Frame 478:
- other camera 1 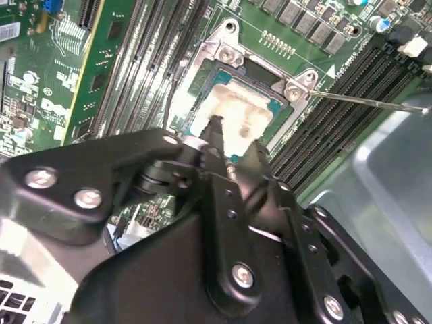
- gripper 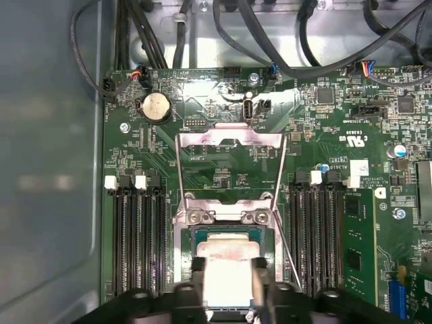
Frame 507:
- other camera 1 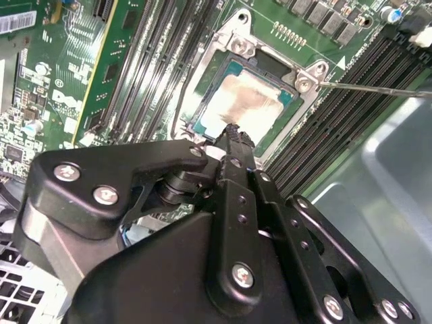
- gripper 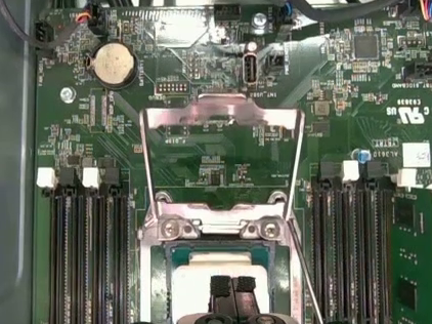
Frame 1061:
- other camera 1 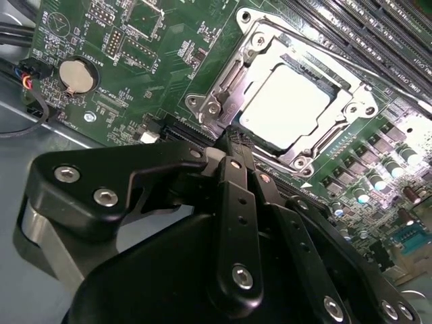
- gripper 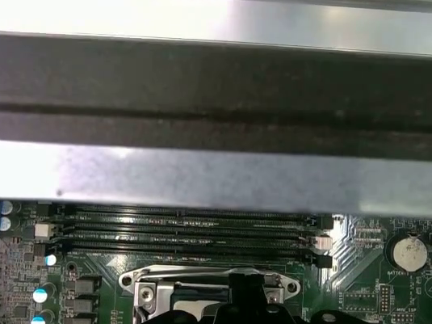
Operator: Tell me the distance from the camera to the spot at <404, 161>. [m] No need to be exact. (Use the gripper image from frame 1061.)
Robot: approx. 0.04 m
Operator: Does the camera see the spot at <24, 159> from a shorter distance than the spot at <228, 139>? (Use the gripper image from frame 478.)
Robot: yes
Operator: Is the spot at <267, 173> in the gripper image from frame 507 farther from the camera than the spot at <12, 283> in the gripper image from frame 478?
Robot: yes
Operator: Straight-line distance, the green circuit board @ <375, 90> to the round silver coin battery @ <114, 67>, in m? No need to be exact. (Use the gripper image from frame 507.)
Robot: approx. 0.13 m
